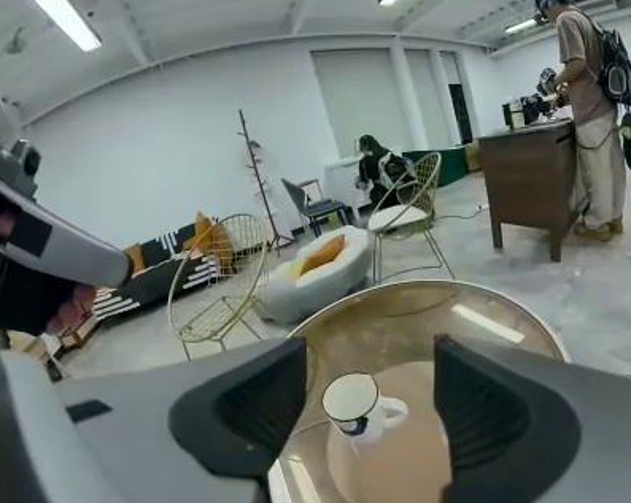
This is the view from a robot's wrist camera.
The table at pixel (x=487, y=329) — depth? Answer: 0.46 m.
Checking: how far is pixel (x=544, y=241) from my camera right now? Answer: 1.12 m.
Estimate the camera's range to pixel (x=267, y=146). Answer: 3.00 m.
